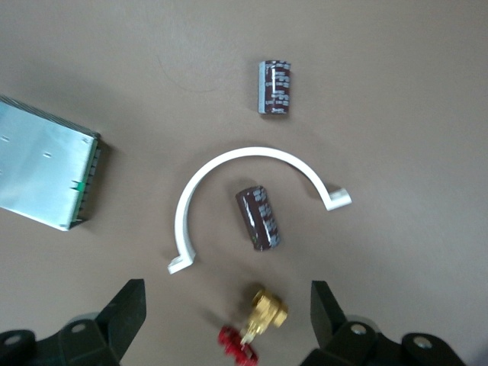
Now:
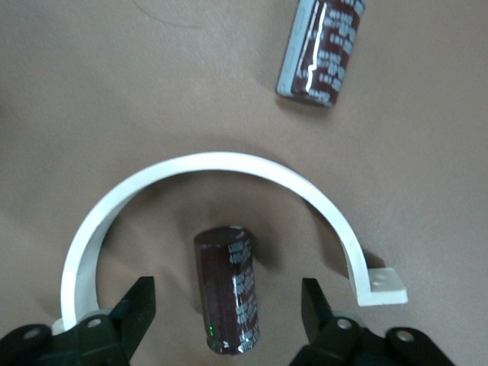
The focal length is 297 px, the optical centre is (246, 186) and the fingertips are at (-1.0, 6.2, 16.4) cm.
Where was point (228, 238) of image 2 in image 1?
[252, 189]
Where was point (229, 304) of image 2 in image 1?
[259, 221]
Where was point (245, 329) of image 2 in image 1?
[271, 234]
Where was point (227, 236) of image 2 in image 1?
[251, 189]
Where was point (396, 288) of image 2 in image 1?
[344, 196]
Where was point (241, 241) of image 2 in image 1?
[259, 189]
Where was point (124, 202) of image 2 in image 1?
[196, 186]
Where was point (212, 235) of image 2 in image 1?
[243, 191]
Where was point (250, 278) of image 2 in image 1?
[269, 209]
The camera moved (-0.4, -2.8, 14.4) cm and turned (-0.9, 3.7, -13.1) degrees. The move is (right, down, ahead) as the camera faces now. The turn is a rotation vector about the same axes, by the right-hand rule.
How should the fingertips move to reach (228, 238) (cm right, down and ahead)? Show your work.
Match in image 1: (252, 189)
Lens distortion: small
Corrected for the turn = (252, 189) rotated by (0.9, -3.7, 13.1) degrees = (233, 183)
Disparity in y = 183 - 238 = -55 px
Pixels from centre = 183 - 186 = -3 px
Depth = (focal length × move down - pixels from centre × move ahead) / disparity = (297 × (-2.8) - (-3) × 14.4) / (-55) = (-831.6 - (-43.2)) / (-55) = -788.4 / (-55) = 14.3 cm
Right of the camera = (x - centre x) × depth / focal length = (228 - 246) × 14.3 / 297 = -0.9 cm
Down from the camera = (y - centre y) × depth / focal length = (238 - 186) × 14.3 / 297 = 2.5 cm
From the fingertips = (right, down, depth) - fingertips = (-0.9, 2.5, 14.3) - (-1.0, 6.2, 16.4) = (0.1, -3.7, -2.1) cm
Is that point where the fingertips would close? no
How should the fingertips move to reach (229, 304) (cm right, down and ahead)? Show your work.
Match in image 1: (259, 221)
Lens distortion: small
Corrected for the turn = (259, 221) rotated by (0.9, -3.7, 13.1) degrees = (232, 216)
Disparity in y = 216 - 304 = -88 px
Pixels from centre = 216 - 186 = 30 px
Depth = (focal length × move down - pixels from centre × move ahead) / disparity = (297 × (-2.8) - 30 × 14.4) / (-88) = (-831.6 - 432) / (-88) = -1263.6 / (-88) = 14.4 cm
Right of the camera = (x - centre x) × depth / focal length = (229 - 246) × 14.4 / 297 = -0.8 cm
Down from the camera = (y - centre y) × depth / focal length = (304 - 186) × 14.4 / 297 = 5.7 cm
From the fingertips = (right, down, depth) - fingertips = (-0.8, 5.7, 14.4) - (-1.0, 6.2, 16.4) = (0.2, -0.5, -2.0) cm
Is that point where the fingertips would close? yes
